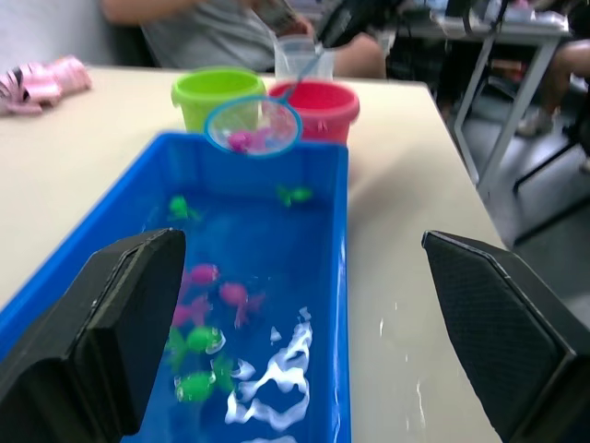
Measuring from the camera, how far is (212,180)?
380mm

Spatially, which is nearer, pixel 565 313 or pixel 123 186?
pixel 565 313

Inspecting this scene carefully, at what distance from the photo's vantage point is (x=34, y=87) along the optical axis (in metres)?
0.60

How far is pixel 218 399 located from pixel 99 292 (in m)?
0.19

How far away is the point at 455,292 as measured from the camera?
85 millimetres

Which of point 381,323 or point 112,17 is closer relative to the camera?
point 381,323

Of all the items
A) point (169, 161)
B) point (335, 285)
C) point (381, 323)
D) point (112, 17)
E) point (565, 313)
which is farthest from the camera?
point (112, 17)

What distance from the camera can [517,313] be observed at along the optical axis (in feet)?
0.21

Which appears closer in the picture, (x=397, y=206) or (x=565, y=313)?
(x=565, y=313)

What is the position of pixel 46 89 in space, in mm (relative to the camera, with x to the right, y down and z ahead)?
(-419, -225, 616)

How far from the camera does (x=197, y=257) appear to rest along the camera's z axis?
324mm

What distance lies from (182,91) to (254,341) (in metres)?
0.32

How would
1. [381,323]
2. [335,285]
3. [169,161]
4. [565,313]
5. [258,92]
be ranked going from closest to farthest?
1. [565,313]
2. [335,285]
3. [381,323]
4. [169,161]
5. [258,92]

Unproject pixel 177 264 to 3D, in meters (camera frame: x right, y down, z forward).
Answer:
(-0.029, 0.011, 0.093)

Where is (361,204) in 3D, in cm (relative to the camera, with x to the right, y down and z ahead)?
(7.8, -2.0, 41.1)

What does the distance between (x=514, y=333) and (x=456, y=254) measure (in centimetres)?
2.4

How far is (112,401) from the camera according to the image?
0.06 m

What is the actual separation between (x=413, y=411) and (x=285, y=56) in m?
0.49

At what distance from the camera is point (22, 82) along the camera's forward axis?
596 millimetres

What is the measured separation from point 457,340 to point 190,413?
0.609ft

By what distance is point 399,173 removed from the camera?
47.3 cm

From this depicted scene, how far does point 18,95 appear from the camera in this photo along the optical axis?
599 mm
